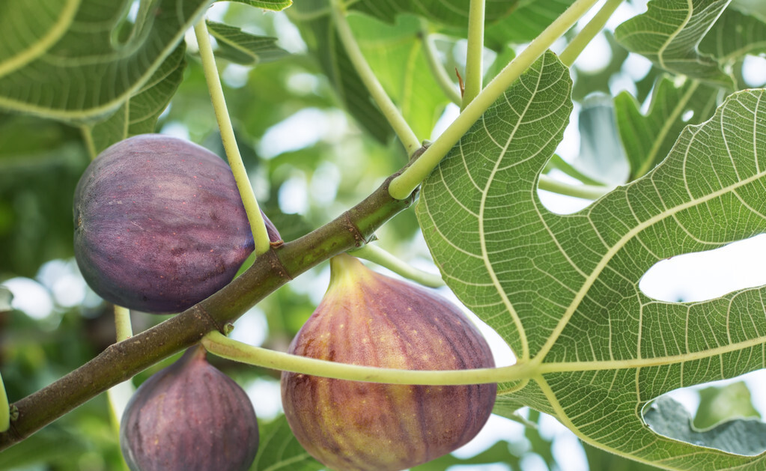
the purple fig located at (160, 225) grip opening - 4.7 cm
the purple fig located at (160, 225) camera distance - 25.8 cm
